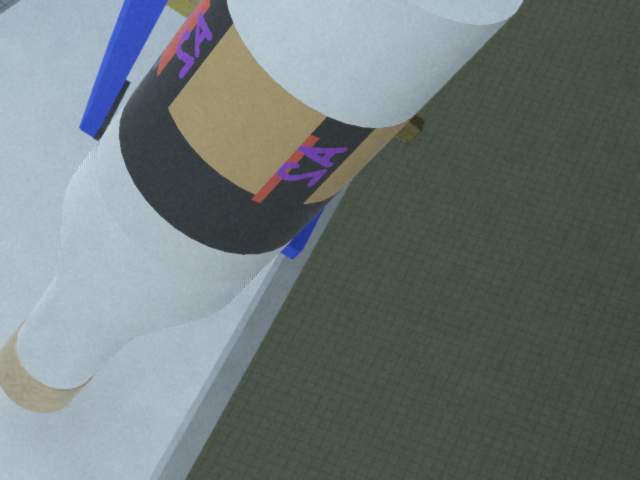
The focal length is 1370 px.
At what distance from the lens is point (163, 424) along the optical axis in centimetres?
48.9

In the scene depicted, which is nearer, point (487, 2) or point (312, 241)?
point (487, 2)

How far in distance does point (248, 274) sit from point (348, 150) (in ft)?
0.21

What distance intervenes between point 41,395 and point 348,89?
7.50 inches

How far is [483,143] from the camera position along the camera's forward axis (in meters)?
1.69

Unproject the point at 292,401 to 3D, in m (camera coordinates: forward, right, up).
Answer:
(1.467, -0.029, -0.173)

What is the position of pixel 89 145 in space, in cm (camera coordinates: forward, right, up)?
(57.3, -9.6, 3.9)

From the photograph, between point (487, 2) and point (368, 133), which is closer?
point (487, 2)

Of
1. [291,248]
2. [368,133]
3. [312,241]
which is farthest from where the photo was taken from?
[312,241]

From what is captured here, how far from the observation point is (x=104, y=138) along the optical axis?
1.249 ft

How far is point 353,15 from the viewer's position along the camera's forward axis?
302mm

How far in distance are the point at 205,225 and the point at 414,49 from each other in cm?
8.2

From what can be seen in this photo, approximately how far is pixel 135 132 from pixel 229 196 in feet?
0.11

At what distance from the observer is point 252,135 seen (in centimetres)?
33.3

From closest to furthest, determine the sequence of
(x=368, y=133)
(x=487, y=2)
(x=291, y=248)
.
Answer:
(x=487, y=2), (x=368, y=133), (x=291, y=248)

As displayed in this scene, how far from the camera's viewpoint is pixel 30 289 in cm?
52.8

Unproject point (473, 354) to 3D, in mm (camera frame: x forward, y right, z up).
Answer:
(1497, 168, -125)

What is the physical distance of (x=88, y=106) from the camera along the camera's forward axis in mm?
390

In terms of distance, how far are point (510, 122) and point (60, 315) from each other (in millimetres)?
1331

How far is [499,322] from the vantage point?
152.2 centimetres

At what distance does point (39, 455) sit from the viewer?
19.00 inches

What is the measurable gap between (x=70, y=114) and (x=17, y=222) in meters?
0.06

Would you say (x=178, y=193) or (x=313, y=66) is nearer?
(x=313, y=66)
